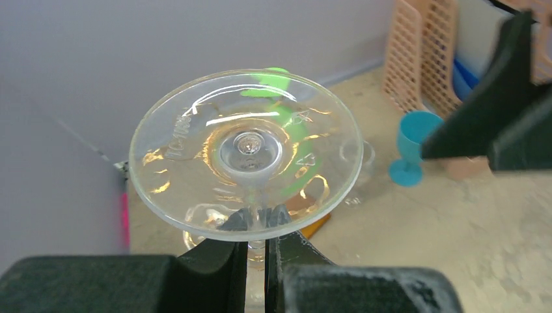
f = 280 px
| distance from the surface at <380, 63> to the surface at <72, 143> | 87.2 cm |
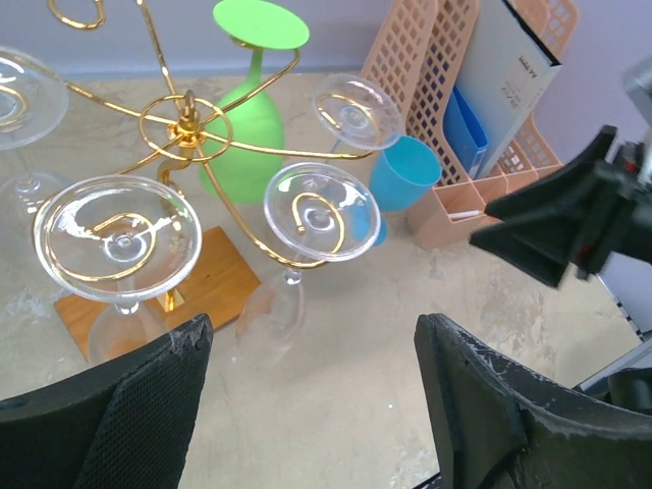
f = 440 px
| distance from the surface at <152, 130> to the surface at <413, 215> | 42.7 cm |
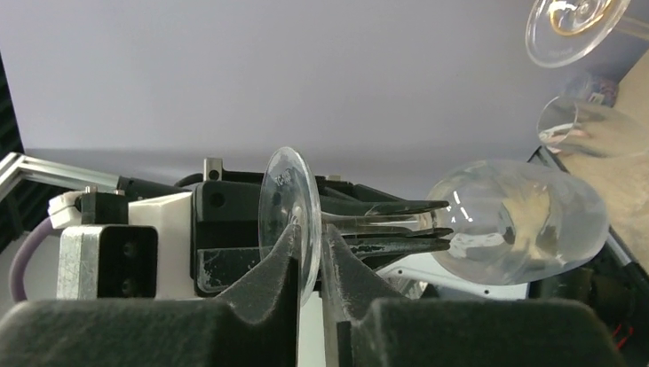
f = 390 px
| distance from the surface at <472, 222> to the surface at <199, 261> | 13.4 cm |
